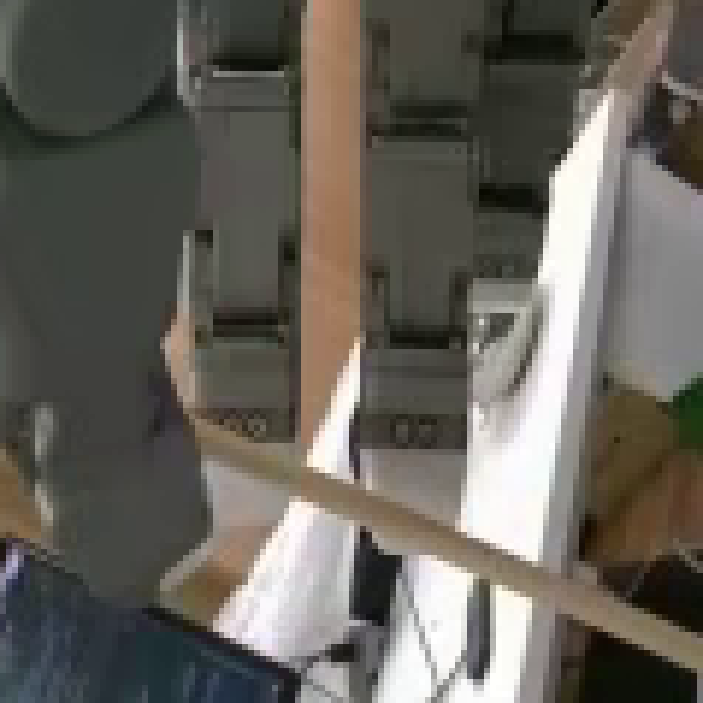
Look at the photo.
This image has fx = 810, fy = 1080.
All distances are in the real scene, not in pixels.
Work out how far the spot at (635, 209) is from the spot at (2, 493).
2307 mm.

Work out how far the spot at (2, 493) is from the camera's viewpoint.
2525 mm.

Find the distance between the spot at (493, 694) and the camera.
553 mm.

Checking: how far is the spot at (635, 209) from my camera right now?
673 mm.

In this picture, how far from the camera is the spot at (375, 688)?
859 mm.

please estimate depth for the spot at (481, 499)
707 mm.

